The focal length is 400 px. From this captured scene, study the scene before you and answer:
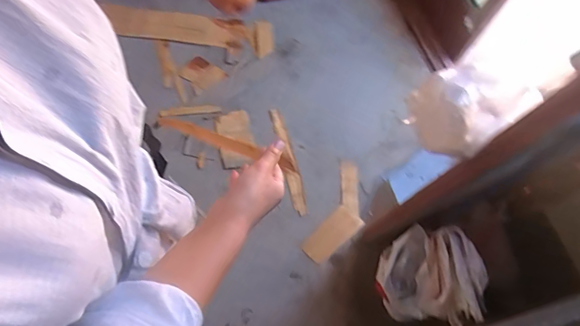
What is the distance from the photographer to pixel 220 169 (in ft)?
5.07

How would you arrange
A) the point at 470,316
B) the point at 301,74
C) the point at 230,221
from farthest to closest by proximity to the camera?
the point at 301,74 → the point at 470,316 → the point at 230,221

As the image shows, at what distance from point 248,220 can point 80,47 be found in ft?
0.76

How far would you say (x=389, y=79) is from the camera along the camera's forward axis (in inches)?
69.42

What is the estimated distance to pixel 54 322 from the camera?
220 millimetres

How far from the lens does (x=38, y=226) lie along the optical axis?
0.20m

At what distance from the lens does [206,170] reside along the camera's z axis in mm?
1542

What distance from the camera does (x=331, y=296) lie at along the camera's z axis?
4.623 ft

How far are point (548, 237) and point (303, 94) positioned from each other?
1.04m

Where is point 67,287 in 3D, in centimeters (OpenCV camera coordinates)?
(-12.1, 6.8, 22.0)

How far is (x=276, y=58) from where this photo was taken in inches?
68.95

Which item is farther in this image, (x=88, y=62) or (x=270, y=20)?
(x=270, y=20)

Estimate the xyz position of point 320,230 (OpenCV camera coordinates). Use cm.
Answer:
(11.3, 25.1, 148.8)

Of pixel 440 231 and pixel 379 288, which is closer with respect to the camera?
pixel 440 231

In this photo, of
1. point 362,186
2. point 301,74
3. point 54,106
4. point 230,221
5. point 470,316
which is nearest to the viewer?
point 54,106

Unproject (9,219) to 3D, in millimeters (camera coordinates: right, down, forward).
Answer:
(-134, 27, 193)

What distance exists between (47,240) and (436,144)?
1.944 ft

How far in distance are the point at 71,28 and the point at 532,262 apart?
1501 mm

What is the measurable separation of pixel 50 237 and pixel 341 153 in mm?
1443

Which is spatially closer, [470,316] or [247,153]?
[247,153]

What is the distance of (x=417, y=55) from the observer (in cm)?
179.1

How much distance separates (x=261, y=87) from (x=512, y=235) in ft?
3.65

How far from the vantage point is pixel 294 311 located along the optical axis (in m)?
1.38
